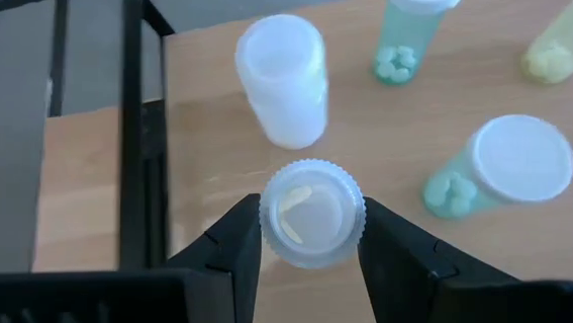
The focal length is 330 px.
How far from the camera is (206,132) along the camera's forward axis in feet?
0.57

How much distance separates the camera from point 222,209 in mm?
162

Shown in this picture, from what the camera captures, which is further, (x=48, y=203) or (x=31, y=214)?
(x=31, y=214)

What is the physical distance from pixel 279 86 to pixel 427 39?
0.08m

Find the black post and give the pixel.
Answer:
(145, 124)

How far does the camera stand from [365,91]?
0.17m

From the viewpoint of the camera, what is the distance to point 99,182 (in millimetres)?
334

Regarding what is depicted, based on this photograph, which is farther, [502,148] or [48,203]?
[48,203]

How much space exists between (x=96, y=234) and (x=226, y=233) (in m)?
0.30

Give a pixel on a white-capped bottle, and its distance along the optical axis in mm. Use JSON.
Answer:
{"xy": [310, 215], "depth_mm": 95}

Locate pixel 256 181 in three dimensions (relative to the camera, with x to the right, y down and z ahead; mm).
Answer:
(-15, 10, 164)

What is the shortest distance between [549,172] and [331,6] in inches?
5.53

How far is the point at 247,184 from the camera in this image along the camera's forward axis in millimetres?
164

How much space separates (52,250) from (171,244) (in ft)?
0.78

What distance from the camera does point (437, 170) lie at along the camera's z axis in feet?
0.51

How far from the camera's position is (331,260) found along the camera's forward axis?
0.311ft

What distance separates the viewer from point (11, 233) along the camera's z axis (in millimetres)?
1251

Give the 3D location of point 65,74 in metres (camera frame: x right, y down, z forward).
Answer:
(-0.981, -0.385, 1.424)

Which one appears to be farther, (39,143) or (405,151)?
(39,143)
